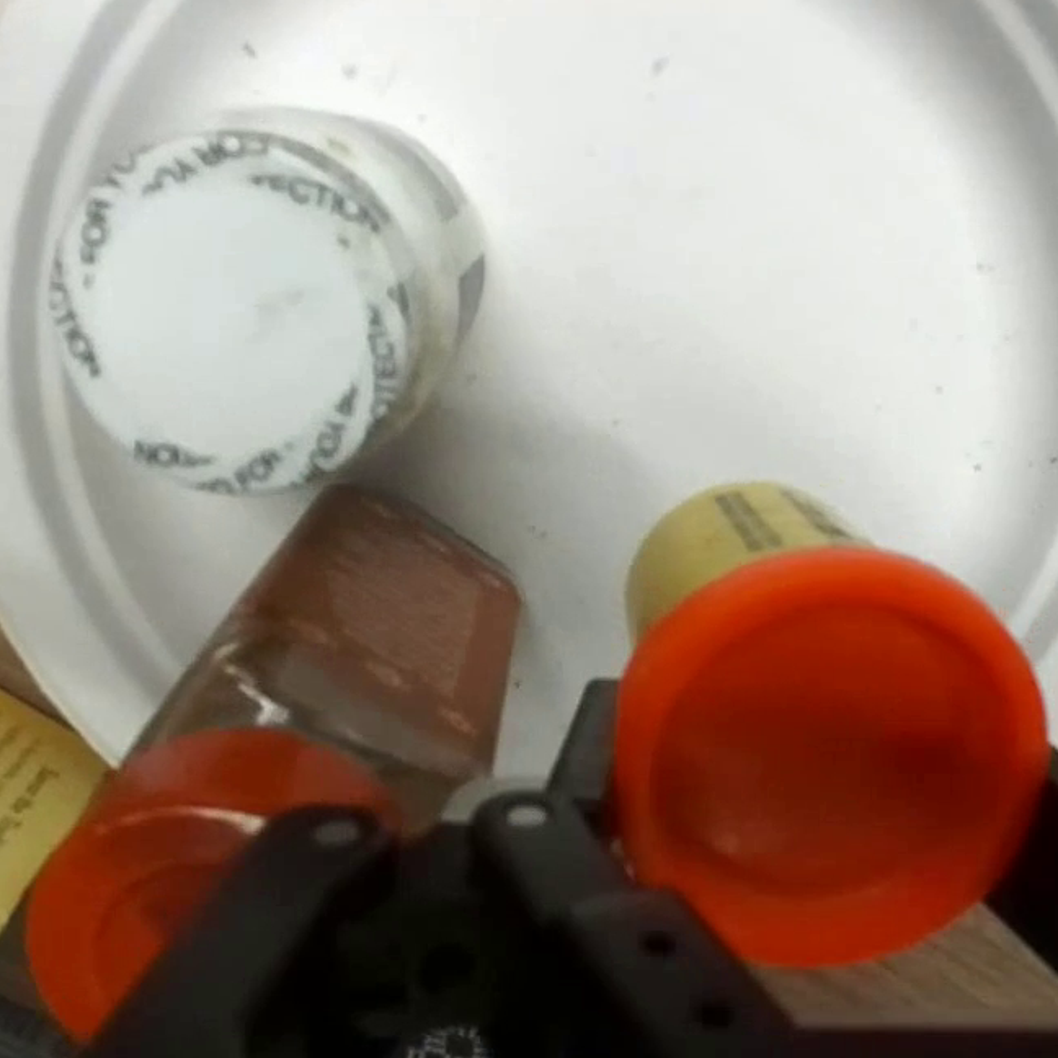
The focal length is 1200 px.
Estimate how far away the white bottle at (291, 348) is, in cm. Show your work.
Actual size ≈ 3.9 cm
Edges: (199, 125), (341, 469)
Size in the image = √((341 - 199)² + (469 - 125)²) = 372 px
Depth = focal length × actual size / size in the image = 1200 × 3.9 / 372 = 12.6 cm
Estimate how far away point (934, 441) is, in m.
0.223
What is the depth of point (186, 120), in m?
0.200
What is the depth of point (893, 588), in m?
0.132
